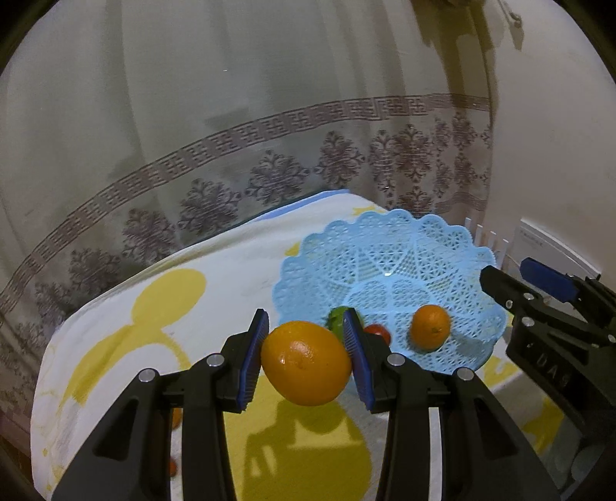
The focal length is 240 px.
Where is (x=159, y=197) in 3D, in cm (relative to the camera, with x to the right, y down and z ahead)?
(-28.9, -11.3, 39.4)

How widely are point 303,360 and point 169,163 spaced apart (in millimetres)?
434

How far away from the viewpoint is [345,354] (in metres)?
0.094

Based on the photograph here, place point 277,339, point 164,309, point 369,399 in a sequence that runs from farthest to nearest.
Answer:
point 164,309 → point 277,339 → point 369,399

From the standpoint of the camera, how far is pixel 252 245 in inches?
14.69

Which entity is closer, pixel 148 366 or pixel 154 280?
pixel 148 366

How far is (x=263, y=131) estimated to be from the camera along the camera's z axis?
421 millimetres

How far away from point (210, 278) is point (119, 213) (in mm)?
259

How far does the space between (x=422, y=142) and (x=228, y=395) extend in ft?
1.918

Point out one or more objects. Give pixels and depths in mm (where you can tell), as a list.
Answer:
- red tomato [379,332]
- light blue lattice basket [389,270]: 267 mm
- green tomato [335,315]: 202 mm

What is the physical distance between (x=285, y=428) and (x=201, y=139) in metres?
0.459

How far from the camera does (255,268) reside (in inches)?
12.93

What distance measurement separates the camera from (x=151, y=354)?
24.0 centimetres

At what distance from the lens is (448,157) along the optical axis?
675mm

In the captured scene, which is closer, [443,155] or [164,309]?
[164,309]

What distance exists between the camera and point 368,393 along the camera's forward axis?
0.064 metres

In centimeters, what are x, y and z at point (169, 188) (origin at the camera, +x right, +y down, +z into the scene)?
(-26.3, -12.8, 39.3)

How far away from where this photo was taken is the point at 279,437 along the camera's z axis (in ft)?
0.504
